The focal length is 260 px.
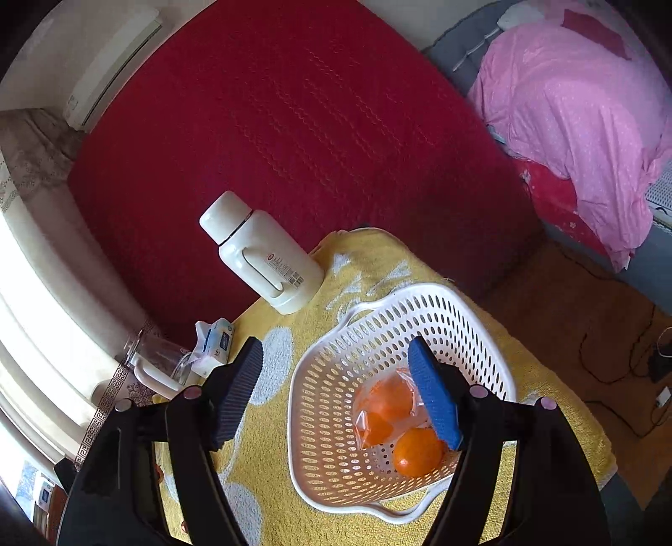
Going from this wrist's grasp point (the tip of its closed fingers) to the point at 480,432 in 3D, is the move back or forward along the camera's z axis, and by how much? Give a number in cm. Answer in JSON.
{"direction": "back", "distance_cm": 7.5}

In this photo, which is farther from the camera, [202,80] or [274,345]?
[202,80]

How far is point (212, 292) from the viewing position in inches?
41.12

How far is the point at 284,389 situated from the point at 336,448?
0.543 ft

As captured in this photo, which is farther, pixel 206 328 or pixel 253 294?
pixel 253 294

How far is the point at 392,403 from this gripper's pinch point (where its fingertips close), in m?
0.08

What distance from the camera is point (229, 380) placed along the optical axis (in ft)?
0.28

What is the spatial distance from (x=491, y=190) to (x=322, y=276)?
0.84 meters

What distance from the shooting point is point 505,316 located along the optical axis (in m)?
0.87

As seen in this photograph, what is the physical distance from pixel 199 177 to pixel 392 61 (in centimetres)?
91.4

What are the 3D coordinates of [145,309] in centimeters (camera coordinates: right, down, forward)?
(-96.3, 17.4, 106.2)

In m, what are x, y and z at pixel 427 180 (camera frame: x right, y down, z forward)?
(0.356, -0.355, 0.879)

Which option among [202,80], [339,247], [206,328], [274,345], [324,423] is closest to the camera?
[324,423]

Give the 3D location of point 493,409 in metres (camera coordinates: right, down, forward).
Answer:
(0.051, 0.042, 0.062)

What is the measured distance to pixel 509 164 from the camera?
2.763ft

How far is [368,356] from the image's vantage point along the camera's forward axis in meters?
0.24

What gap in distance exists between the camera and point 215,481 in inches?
1.71

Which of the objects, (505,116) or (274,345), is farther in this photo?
(505,116)

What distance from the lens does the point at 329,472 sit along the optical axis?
0.535 ft

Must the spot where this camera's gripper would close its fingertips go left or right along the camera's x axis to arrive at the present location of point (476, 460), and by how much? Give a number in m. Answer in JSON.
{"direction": "right", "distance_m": 0.035}

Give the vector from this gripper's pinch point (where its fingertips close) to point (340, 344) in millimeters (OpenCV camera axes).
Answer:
(6, 29, 113)

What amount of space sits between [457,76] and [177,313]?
5.928 feet

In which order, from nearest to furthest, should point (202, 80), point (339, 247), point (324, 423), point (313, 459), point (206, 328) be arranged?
point (313, 459) → point (324, 423) → point (339, 247) → point (206, 328) → point (202, 80)

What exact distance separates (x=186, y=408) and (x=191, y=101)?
119.4 centimetres

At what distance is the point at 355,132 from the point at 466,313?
88.2 cm

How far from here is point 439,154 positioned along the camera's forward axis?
0.85 meters

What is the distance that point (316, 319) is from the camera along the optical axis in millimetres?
402
